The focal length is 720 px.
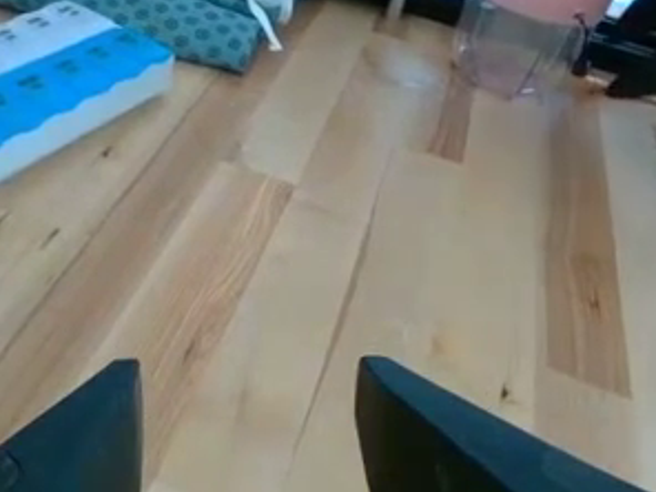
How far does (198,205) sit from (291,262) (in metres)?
0.059

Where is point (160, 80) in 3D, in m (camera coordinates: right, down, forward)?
(-0.101, -0.100, 0.425)

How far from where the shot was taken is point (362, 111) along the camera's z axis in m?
0.492

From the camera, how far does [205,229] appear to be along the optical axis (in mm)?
358

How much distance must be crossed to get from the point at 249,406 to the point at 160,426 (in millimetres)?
37

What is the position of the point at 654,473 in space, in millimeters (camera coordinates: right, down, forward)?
(131, 93, 320)

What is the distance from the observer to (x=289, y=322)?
0.326m

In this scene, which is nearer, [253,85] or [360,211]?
[360,211]

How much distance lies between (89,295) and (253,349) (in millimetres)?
75

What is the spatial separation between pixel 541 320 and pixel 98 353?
217 millimetres

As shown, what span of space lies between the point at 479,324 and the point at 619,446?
3.02 inches

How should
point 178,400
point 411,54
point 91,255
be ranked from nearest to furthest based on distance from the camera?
1. point 178,400
2. point 91,255
3. point 411,54

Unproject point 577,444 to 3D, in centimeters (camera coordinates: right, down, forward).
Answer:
(10.1, 8.3, 31.9)

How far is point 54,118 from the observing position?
34.8 centimetres

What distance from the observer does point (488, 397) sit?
0.326m

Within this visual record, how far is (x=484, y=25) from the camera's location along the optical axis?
54.0cm

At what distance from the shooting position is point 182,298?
0.318m

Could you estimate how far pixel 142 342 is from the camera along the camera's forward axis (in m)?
0.292

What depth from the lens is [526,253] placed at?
41.6 centimetres

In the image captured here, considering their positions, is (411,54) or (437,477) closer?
(437,477)

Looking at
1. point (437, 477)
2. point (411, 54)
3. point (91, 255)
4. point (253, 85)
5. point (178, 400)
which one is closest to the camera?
point (437, 477)

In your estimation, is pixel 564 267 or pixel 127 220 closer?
pixel 127 220

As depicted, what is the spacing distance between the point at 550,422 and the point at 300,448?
0.374 ft
